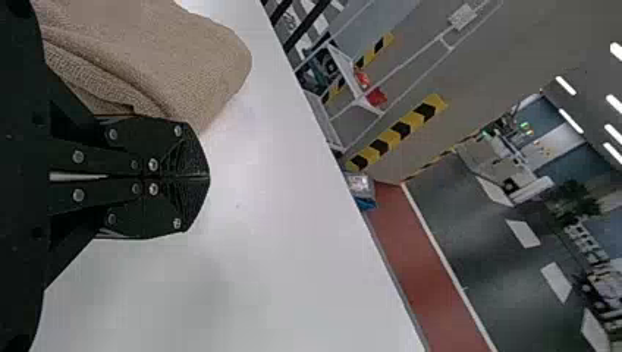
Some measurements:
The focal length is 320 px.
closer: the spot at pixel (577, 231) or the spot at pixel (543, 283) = spot at pixel (543, 283)
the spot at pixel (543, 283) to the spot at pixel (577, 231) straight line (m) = 7.66
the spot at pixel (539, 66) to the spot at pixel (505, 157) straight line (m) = 6.18
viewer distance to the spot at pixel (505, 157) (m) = 7.36
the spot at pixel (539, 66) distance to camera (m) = 1.97
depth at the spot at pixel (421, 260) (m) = 2.47
